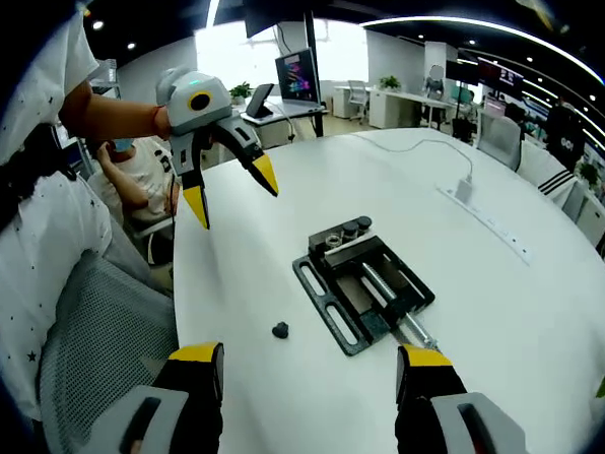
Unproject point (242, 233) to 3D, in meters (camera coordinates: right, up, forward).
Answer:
(-0.106, -0.010, 0.368)

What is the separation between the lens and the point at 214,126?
238 millimetres

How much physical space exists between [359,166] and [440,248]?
31.7cm

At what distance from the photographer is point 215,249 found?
34.3 cm

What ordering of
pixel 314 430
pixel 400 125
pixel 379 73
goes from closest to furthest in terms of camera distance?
pixel 314 430, pixel 400 125, pixel 379 73

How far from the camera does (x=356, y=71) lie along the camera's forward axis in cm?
372.8

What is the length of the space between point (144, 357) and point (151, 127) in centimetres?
32.2

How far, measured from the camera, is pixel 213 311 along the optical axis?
0.823 ft

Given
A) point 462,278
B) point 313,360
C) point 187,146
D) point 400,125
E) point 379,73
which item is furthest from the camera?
point 379,73

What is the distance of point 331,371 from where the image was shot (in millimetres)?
185

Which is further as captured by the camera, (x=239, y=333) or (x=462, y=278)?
(x=462, y=278)

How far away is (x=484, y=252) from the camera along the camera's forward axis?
0.921 feet

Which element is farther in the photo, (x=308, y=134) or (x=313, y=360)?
(x=308, y=134)

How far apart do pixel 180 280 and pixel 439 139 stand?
41.52 inches

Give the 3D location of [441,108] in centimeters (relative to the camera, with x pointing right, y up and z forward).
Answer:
(241.2, 215.8, 280.1)

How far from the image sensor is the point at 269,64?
3.337m

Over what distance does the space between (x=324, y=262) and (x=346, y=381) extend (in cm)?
14.0

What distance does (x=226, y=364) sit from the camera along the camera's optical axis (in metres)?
0.195

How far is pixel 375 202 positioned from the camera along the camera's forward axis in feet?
1.332

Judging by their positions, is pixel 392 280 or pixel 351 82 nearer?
pixel 392 280

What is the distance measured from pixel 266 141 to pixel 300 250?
108.75 inches

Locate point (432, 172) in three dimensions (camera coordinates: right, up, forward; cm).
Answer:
(36.2, 16.0, 51.1)

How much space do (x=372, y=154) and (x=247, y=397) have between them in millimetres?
644
